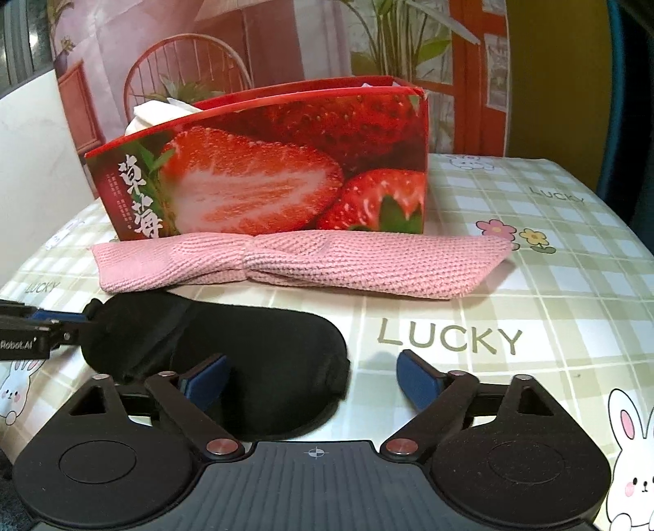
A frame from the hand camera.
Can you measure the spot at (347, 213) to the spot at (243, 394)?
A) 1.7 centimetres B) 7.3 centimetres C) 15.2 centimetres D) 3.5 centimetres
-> C) 15.2 centimetres
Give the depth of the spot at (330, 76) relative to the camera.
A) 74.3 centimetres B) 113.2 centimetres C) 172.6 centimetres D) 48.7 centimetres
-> D) 48.7 centimetres
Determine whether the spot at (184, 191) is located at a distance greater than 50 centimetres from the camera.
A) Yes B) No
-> B) No
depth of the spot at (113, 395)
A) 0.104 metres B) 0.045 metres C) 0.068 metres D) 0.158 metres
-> C) 0.068 metres
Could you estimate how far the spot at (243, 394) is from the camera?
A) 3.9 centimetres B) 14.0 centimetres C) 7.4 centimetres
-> B) 14.0 centimetres
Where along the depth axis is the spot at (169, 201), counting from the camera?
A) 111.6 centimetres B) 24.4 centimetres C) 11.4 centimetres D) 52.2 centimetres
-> B) 24.4 centimetres
